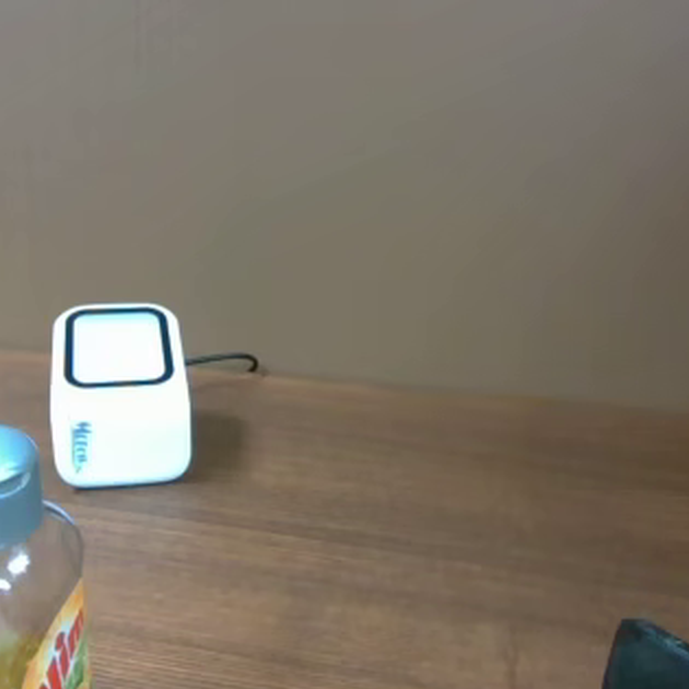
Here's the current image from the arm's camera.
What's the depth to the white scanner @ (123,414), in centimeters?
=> 45.3 centimeters, roughly.
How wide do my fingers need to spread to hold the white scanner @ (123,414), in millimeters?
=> Somewhere near 88 millimeters.
